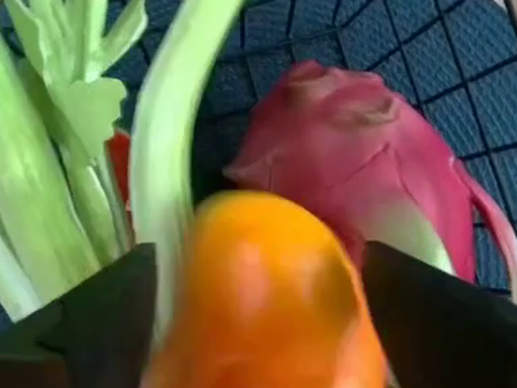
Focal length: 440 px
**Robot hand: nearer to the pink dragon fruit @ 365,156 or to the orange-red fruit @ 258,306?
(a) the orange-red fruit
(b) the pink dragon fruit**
a

